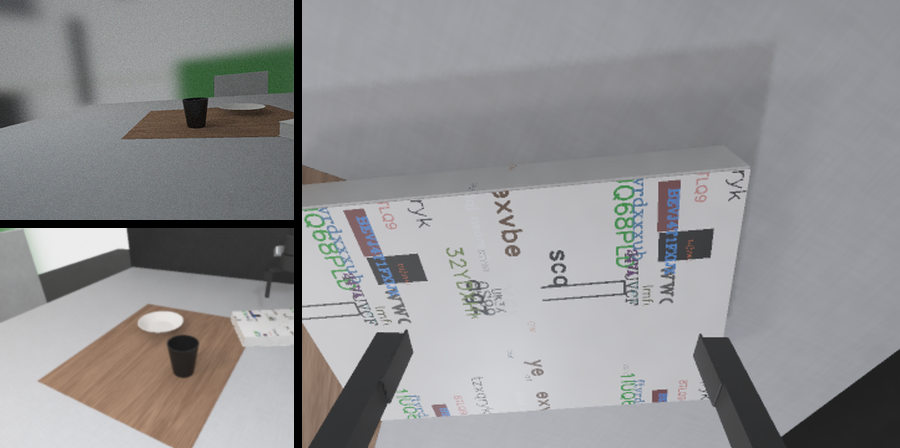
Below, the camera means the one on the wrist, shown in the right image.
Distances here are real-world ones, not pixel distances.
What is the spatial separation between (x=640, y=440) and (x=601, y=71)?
0.296 metres

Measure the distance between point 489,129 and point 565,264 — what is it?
0.076 m

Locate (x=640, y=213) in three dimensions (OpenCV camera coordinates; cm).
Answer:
(1.7, -0.5, 16.6)

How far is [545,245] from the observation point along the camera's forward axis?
170mm

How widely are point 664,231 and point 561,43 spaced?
0.096 metres

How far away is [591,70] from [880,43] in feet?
0.417

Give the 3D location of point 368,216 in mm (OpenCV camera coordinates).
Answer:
(-106, -3, 154)

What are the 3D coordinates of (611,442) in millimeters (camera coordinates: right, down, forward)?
(8, 187, 310)

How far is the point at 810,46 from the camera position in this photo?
168 mm

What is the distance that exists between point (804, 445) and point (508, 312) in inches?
15.60

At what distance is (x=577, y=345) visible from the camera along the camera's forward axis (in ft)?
0.673

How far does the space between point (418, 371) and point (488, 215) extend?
0.118 m

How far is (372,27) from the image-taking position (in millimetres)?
145

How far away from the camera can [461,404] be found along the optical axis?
223 millimetres

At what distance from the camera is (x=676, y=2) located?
0.505 ft

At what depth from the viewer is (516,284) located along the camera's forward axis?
18.0cm

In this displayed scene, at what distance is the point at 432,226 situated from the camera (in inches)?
6.29

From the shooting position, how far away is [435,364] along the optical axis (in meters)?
0.204
